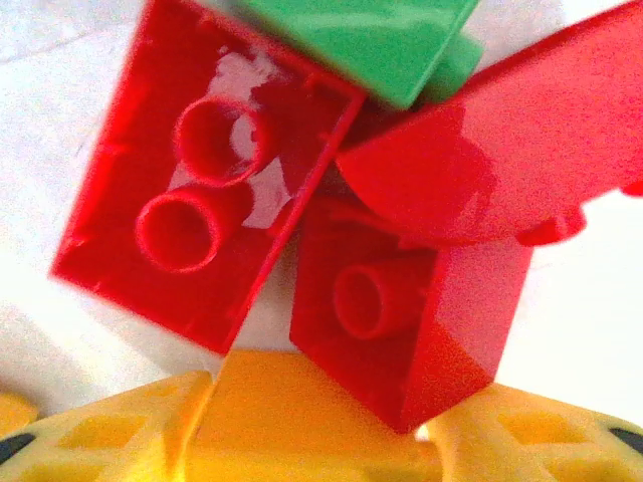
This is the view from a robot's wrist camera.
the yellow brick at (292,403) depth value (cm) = 7.3
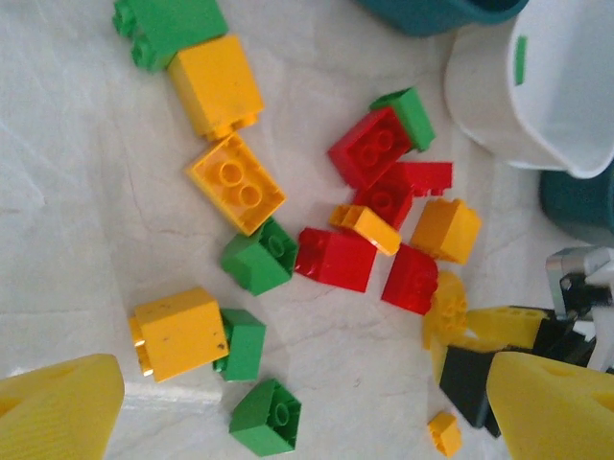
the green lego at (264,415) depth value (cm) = 22.1
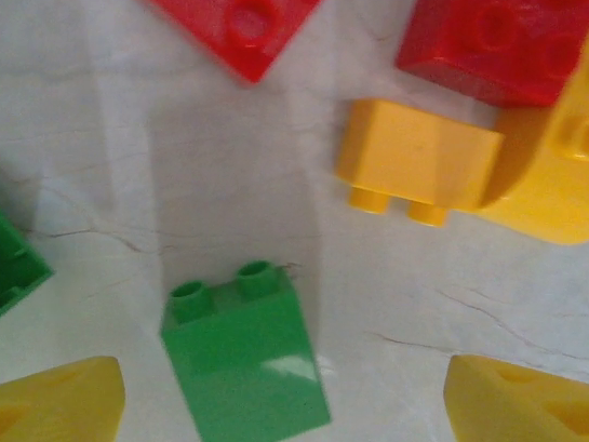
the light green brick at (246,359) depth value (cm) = 9.6
